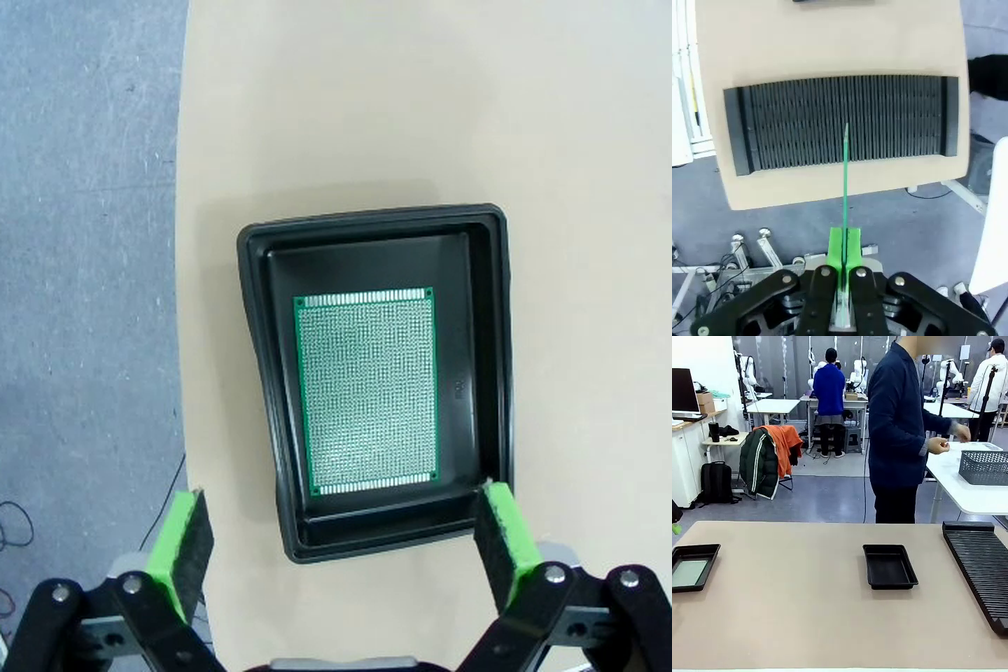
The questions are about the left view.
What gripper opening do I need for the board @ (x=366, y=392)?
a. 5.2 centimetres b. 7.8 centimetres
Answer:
b.
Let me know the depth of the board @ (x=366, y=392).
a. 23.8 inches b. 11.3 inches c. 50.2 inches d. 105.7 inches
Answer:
b.
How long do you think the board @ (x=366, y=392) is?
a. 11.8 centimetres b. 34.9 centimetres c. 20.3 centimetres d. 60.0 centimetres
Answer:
a.
